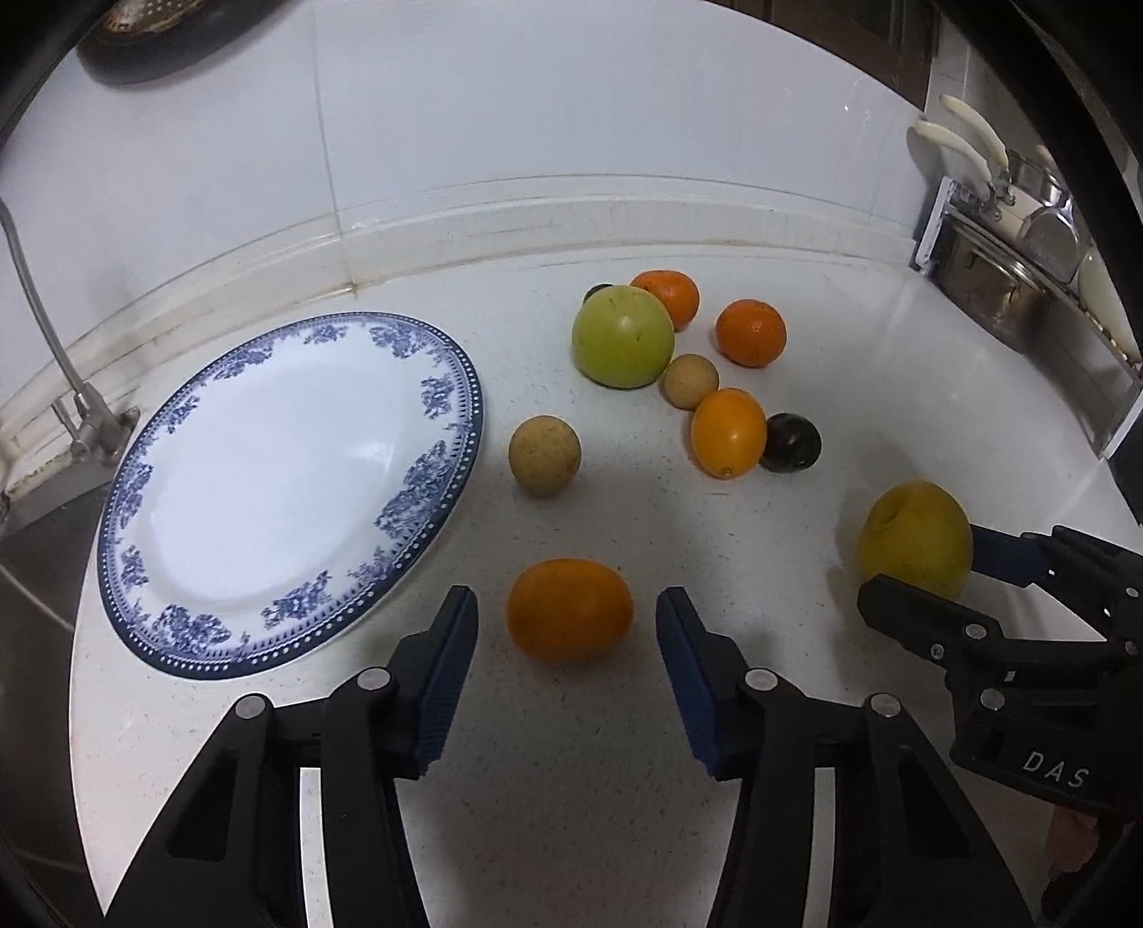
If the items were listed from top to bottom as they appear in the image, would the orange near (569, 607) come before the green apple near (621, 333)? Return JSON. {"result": "no"}
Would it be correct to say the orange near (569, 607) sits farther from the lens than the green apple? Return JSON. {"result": "no"}
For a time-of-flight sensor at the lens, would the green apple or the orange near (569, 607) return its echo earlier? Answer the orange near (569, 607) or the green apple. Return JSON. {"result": "the orange"}
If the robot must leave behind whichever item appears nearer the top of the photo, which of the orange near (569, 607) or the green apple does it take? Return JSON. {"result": "the orange"}
